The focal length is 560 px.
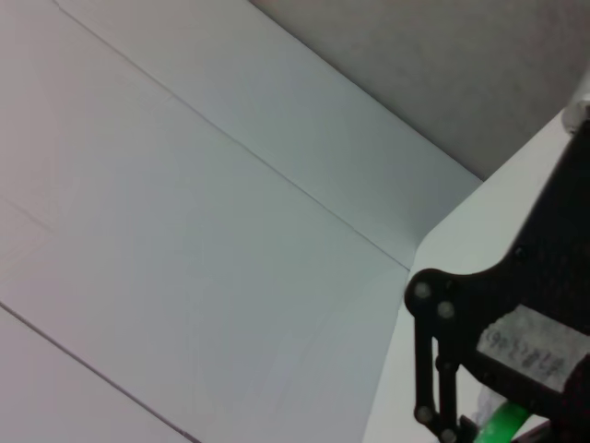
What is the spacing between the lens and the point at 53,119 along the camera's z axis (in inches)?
22.16

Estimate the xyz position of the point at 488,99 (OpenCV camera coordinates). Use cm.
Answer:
(27.0, -16.9, 76.9)

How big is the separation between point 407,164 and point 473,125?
0.108 metres

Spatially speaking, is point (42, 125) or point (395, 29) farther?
point (395, 29)

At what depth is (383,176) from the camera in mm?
769

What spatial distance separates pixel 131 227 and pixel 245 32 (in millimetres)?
371

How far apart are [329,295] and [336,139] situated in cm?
23.9

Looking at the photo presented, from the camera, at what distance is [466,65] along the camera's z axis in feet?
2.443

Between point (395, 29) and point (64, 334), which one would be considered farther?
point (395, 29)

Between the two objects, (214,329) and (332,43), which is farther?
(332,43)

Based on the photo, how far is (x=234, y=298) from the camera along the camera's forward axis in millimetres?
561

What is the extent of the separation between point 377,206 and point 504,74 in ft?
0.775

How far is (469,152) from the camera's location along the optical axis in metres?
0.840

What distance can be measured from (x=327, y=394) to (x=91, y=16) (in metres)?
0.503

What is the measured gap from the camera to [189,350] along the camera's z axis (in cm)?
51.0

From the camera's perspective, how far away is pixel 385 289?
0.671 m

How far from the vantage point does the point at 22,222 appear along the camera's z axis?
0.489 m

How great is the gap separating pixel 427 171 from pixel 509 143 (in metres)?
0.119

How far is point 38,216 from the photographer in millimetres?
500

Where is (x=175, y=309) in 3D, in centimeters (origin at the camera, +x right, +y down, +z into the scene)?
(-10.5, 8.0, 52.4)

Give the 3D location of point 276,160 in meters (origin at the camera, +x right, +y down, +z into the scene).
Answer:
(-0.016, -0.078, 0.688)
